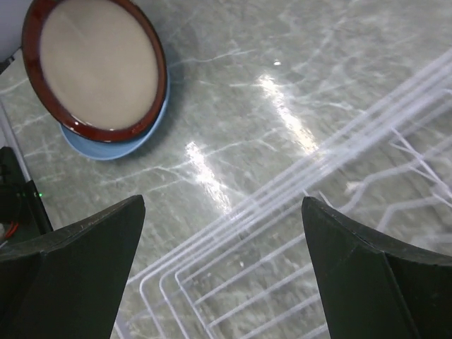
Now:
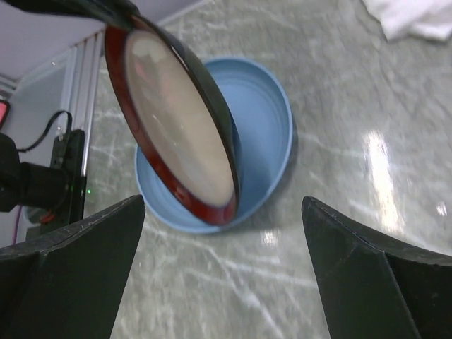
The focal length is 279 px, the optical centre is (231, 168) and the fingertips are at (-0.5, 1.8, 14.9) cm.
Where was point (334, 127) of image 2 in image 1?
[202, 46]
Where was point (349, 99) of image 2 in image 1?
[203, 24]
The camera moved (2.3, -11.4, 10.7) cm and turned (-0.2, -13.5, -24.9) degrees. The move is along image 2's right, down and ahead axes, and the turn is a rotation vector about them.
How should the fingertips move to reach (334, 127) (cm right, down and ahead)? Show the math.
Match in image 1: (202, 46)
Lens distortion: small
Without the rotation = (202, 46) rotated by (0.2, 13.5, 24.9) degrees = (322, 55)
Shift in y = 55 - 127 = -72 px
Pixels from centre = 55 - 168 = -113 px
Depth = (focal length · move down - pixels from centre · move ahead) / shift = (279 · (-11.4) - (-113) · 10.7) / (-72) = (-3180.6 - (-1209.1)) / (-72) = -1971.5 / (-72) = 27.4 cm
Right of the camera = (x - centre x) · depth / focal length = (334 - 231) · 27.4 / 279 = 10.1 cm
Down from the camera = (y - centre y) · depth / focal length = (127 - 168) · 27.4 / 279 = -4.0 cm
Offset = (right, down, depth) - fingertips = (10.1, -4.0, 27.4) - (-0.5, 1.8, 14.9) = (10.6, -5.8, 12.5) cm
Between the fingers? no
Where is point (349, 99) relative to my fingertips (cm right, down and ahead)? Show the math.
Match in image 1: (203, 24)
Lens distortion: small
Without the rotation = (203, 24) rotated by (0.2, 13.5, 24.9) degrees = (333, 34)
Shift in y = 34 - 99 = -65 px
Pixels from centre = 34 - 168 = -134 px
Depth = (focal length · move down - pixels from centre · move ahead) / shift = (279 · (-11.4) - (-134) · 10.7) / (-65) = (-3180.6 - (-1433.8)) / (-65) = -1746.8 / (-65) = 26.9 cm
Right of the camera = (x - centre x) · depth / focal length = (349 - 231) · 26.9 / 279 = 11.4 cm
Down from the camera = (y - centre y) · depth / focal length = (99 - 168) · 26.9 / 279 = -6.7 cm
Offset = (right, down, depth) - fingertips = (11.4, -6.7, 26.9) - (-0.5, 1.8, 14.9) = (11.9, -8.5, 12.0) cm
Between the fingers? no
